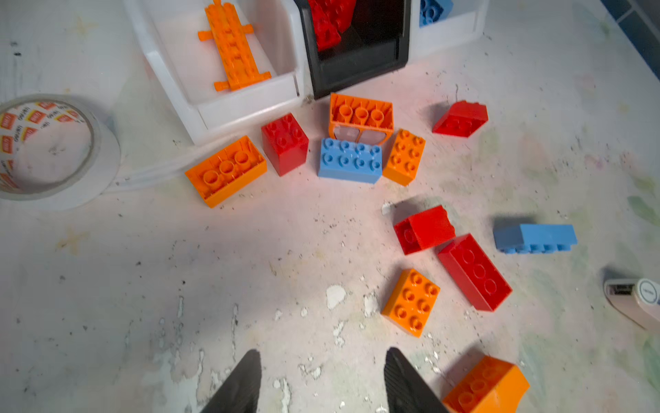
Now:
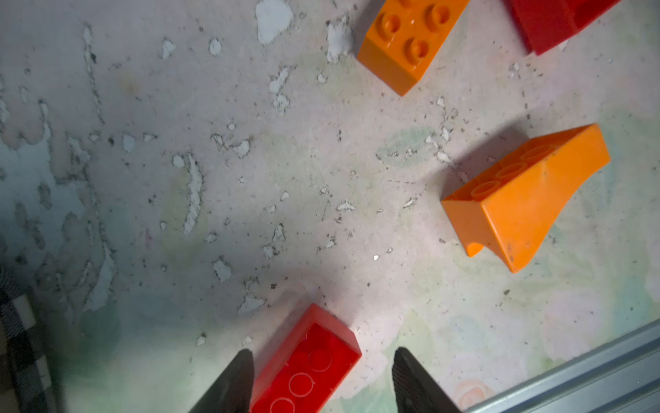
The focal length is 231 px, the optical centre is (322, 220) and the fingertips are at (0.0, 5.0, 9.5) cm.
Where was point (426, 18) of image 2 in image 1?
[418, 305]
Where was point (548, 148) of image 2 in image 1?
[496, 373]
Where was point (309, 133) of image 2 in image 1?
[356, 360]
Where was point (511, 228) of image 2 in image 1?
out of view
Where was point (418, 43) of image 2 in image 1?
[416, 320]
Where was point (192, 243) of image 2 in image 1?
out of view
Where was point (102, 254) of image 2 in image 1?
out of view
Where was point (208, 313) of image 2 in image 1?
out of view
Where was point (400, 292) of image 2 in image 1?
out of view
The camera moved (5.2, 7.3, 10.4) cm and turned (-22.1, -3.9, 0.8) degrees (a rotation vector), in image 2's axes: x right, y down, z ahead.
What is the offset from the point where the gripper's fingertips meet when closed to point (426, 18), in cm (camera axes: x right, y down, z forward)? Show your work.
In image 1: (418, 305)
Lens distortion: small, but non-square pixels can throw off triangulation
Estimated depth: about 10.5 cm
Right of the camera: about 4.7 cm
Down from the camera: about -8.6 cm
From the fingertips = (right, down, depth) - fingertips = (4.7, -8.6, 10.5) - (0.0, 5.0, 9.5) = (4.7, -13.6, 1.0) cm
Between the fingers? no
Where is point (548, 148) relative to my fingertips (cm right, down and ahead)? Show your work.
In image 1: (496, 373)
Lens distortion: small, but non-square pixels can throw off triangulation
Estimated depth: about 11.1 cm
Right of the camera: about 10.9 cm
Down from the camera: about -3.3 cm
From the fingertips = (right, down, depth) - fingertips = (10.9, -3.3, 11.1) - (0.0, 5.0, 9.5) = (10.9, -8.3, 1.6) cm
Between the fingers? no
